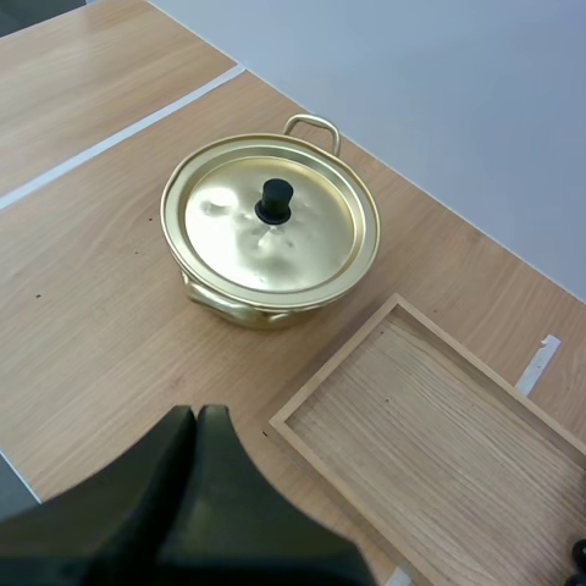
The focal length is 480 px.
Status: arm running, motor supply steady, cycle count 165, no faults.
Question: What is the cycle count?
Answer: 165 cycles

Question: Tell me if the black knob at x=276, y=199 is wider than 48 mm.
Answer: no

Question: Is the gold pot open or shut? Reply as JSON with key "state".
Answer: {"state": "shut"}

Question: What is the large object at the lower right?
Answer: A wooden tray

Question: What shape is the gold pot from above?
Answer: The gold pot is round.

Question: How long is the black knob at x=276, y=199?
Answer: approx. 34 mm

